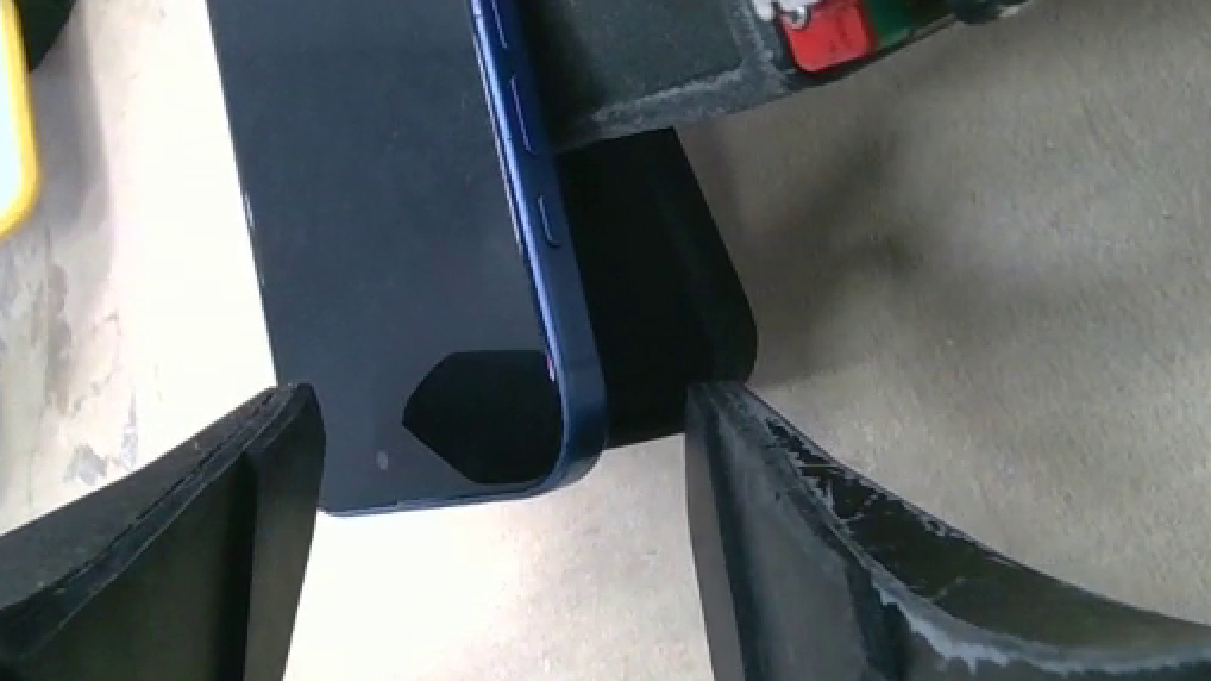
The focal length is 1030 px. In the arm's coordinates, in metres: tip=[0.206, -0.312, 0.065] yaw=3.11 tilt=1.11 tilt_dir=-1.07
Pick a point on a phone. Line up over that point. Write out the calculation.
Phone: pixel (415, 258)
Where the gripper would land: (506, 404)
Gap right in the picture ≈ -0.010 m
Gap up in the picture ≈ 0.021 m
Picture right, in the arm's axes = (cos(yaw), sin(yaw)) = (cos(3.11), sin(3.11)) = (-1.000, 0.032)
Picture up, in the arm's axes = (-sin(yaw), cos(yaw)) = (-0.032, -1.000)
Move = gap right · picture right + gap up · picture up = -0.010 · (-1.000, 0.032) + 0.021 · (-0.032, -1.000) = (0.009, -0.021) m
Target = tip + move = (0.206, -0.312) + (0.009, -0.021) = (0.215, -0.333) m
Distance to move = √(0.009² + (-0.021)²) = 0.023 m
Lined up before the move (within 0.02 m)? 0.023 ≥ 0.02, so no
